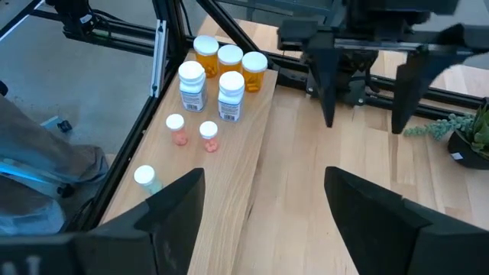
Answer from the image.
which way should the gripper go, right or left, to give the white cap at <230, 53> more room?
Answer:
right
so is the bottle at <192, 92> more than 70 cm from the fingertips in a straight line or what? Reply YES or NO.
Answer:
NO
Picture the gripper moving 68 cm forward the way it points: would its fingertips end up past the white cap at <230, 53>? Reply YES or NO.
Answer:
YES
